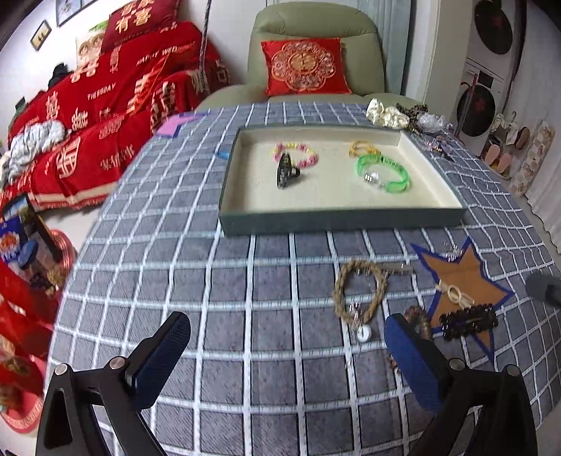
estimated depth of pixel x=118, y=363:
5.8 centimetres
measured depth of pixel x=284, y=411:
12.6 centimetres
camera distance difference pixel x=299, y=126 vs pixel x=423, y=217:
13.3 centimetres
pixel x=418, y=309 depth (from camera):
15.8 centimetres
pixel x=222, y=303 camera distance:
18.7 centimetres
